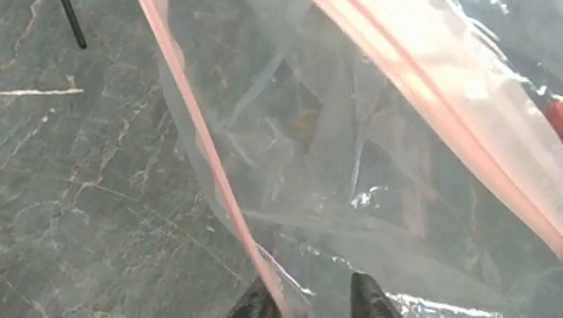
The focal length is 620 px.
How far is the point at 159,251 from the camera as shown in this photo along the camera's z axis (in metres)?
0.35

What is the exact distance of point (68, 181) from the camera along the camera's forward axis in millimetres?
355

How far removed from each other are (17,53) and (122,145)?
0.258ft

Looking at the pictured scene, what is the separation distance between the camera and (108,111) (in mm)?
376

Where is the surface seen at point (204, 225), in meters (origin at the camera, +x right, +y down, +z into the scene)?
(-0.045, 0.040, 0.368)

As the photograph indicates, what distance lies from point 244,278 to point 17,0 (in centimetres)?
21.2

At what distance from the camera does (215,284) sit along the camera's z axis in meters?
0.36

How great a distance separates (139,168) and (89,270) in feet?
0.21

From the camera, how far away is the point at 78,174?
358 millimetres

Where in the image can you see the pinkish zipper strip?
[393,3]

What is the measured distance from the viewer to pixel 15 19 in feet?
1.24

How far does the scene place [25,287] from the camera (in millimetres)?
330

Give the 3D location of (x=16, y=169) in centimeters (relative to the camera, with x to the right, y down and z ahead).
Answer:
(-14.5, 0.7, 34.9)

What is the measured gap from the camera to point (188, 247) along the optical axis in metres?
0.36
